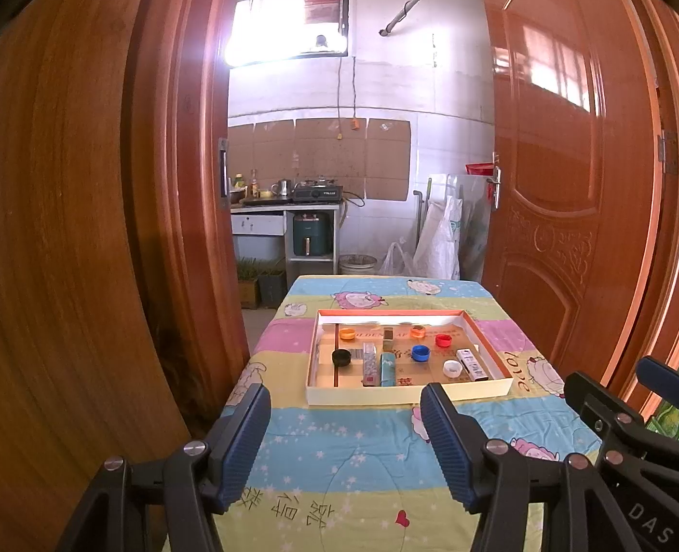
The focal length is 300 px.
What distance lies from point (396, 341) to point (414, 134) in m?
2.089

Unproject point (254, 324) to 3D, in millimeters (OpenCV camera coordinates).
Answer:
(-570, 312, 1903)

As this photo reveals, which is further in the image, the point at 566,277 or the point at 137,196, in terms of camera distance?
the point at 566,277

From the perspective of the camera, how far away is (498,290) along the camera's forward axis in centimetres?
111.3

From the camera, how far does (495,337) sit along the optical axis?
0.531 meters

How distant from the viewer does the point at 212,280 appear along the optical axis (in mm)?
367

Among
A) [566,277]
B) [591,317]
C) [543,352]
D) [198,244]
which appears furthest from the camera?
[543,352]

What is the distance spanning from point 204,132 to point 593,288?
0.873 metres

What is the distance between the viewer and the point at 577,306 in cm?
61.9

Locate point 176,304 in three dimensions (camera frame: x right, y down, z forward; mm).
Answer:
(-192, 29, 309)

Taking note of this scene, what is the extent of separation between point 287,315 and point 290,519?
439 millimetres

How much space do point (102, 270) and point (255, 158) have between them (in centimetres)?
231.7

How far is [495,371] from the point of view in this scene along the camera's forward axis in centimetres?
41.1

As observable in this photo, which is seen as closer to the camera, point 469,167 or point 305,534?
point 305,534

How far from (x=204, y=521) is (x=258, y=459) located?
0.927 ft

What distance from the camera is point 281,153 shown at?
221.3cm

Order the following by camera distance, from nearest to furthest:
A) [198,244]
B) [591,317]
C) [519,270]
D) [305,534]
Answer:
1. [305,534]
2. [198,244]
3. [591,317]
4. [519,270]

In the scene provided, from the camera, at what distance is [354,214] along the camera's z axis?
89.34 inches

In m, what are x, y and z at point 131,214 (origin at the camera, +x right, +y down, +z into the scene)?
(-0.229, -0.075, 0.266)

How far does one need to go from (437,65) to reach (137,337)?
2664 millimetres

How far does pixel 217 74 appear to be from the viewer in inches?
12.15

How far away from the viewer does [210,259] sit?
35.8cm
